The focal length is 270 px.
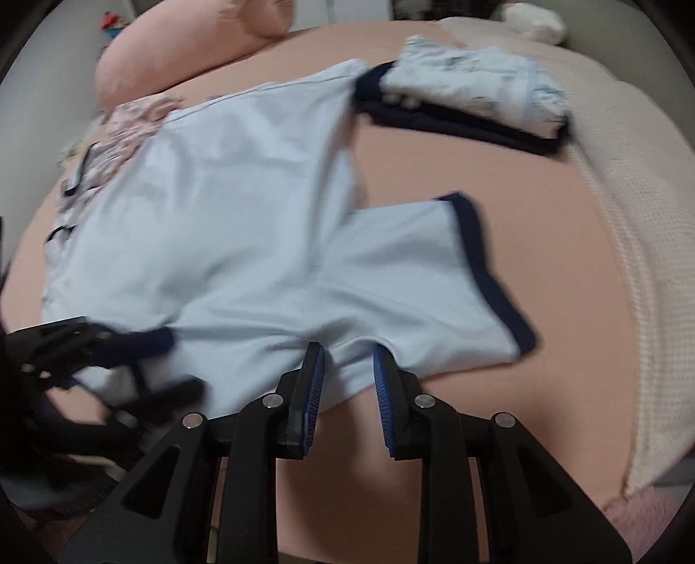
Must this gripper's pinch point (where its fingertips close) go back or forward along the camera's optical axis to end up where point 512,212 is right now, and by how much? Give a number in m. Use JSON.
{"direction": "forward", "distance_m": 0.029}

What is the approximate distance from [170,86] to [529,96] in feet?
3.475

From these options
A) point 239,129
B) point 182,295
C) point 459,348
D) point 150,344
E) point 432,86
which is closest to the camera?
point 459,348

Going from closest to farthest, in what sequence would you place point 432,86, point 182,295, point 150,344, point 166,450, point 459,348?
1. point 166,450
2. point 459,348
3. point 150,344
4. point 182,295
5. point 432,86

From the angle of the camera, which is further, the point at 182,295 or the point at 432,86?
the point at 432,86

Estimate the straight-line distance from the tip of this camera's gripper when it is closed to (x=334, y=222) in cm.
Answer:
7.5

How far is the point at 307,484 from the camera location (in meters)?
0.101

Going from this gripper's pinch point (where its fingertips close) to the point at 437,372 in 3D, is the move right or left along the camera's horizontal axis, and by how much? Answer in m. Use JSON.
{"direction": "right", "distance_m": 0.043}

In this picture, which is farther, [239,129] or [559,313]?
[239,129]

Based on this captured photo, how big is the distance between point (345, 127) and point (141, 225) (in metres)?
0.208

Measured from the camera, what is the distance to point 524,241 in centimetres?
14.6

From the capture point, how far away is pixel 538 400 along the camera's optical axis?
0.101m

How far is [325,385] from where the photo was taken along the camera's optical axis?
0.117m

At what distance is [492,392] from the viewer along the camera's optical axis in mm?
110

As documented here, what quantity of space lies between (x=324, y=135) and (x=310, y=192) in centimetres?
7.8

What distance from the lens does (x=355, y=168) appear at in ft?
0.652

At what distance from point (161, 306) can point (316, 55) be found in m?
0.582

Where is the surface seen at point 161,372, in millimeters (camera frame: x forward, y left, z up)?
(121, 106, -51)

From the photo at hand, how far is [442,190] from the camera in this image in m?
0.176

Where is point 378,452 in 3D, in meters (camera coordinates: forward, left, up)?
(0.106, -0.015, -0.078)

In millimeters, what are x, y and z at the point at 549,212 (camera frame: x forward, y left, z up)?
(154, -155, 54)

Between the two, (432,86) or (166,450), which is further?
(432,86)

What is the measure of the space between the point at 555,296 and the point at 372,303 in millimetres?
115

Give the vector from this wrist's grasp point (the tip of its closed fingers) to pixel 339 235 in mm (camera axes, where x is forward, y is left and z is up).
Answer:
(16, 5, 63)

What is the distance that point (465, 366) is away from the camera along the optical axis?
11.2cm

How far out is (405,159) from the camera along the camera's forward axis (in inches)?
7.79

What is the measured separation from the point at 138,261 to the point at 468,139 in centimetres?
29.9
